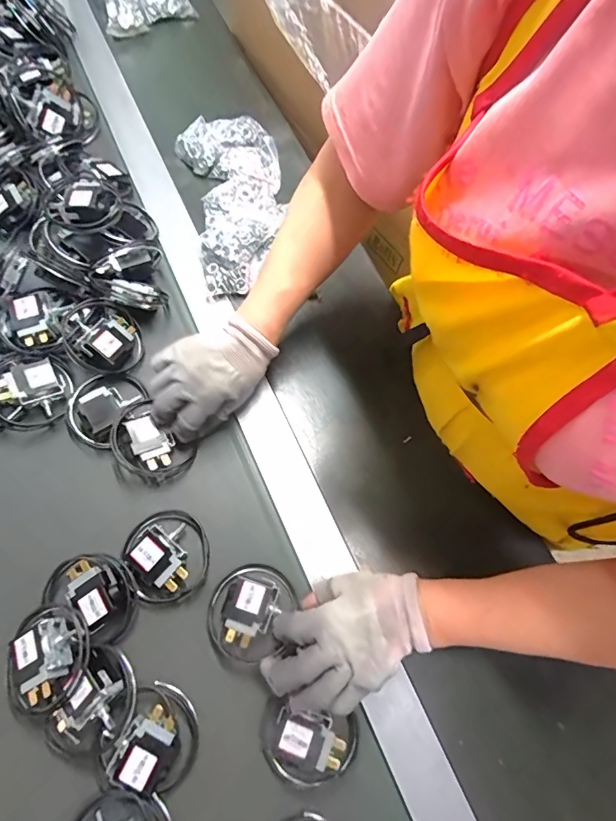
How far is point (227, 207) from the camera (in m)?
0.533
